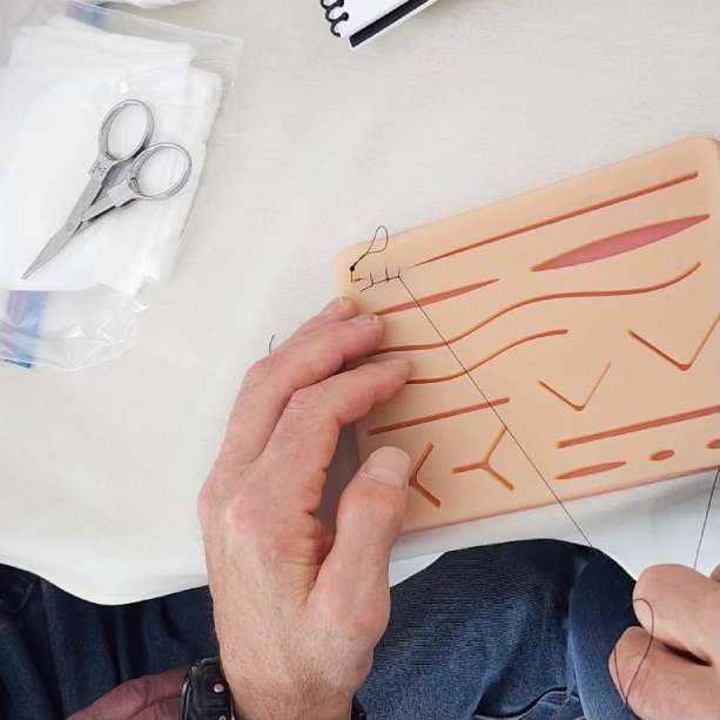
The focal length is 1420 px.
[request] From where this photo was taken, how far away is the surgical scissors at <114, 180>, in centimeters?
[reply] 65.6 cm
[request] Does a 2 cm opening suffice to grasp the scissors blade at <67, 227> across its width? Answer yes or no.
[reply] Yes
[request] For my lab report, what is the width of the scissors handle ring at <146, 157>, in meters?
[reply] 0.025 m
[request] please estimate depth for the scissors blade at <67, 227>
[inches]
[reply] 25.8 in
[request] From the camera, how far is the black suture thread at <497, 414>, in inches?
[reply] 23.5 in
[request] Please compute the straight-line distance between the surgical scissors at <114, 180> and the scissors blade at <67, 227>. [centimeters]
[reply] 3.1 cm
